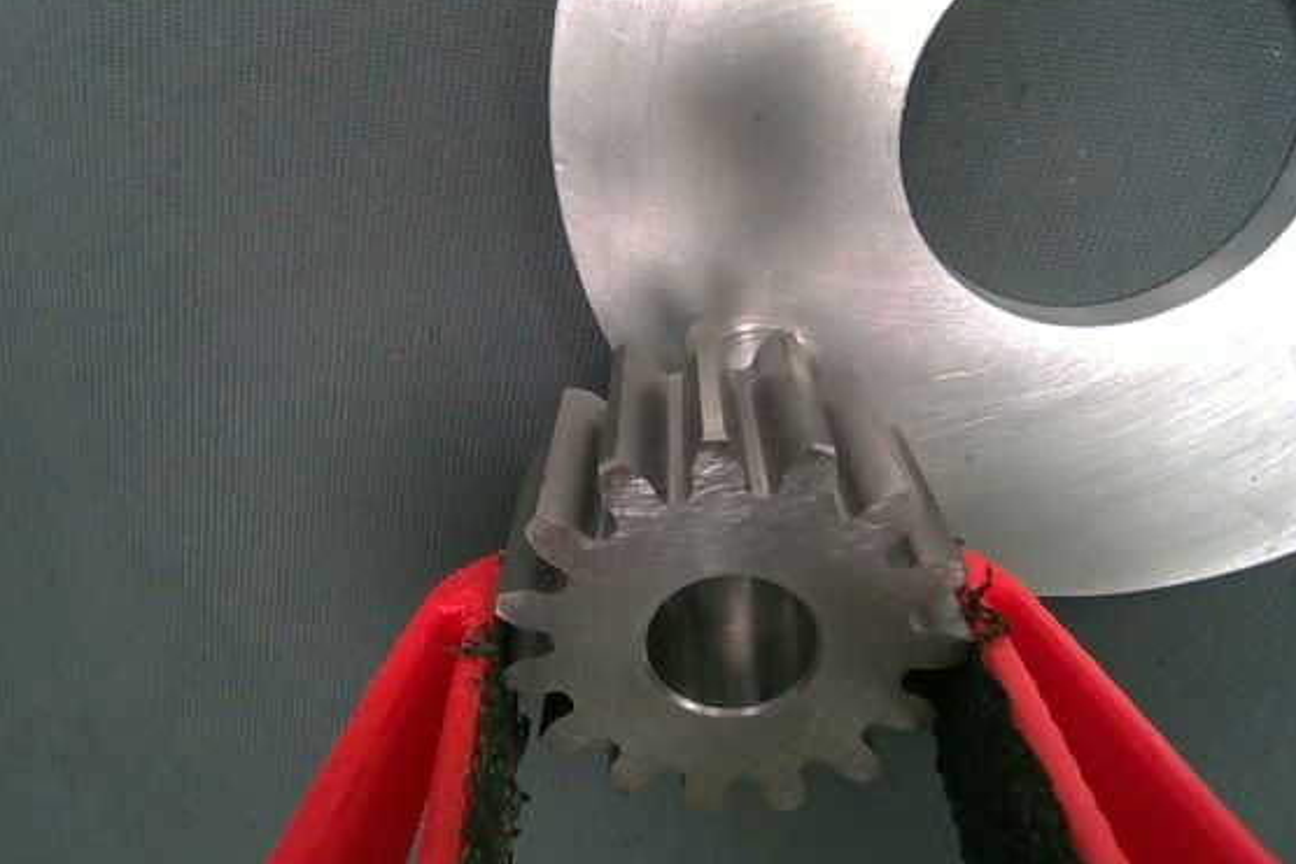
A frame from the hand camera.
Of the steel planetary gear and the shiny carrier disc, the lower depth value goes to the steel planetary gear.
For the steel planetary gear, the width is 3.9 cm.
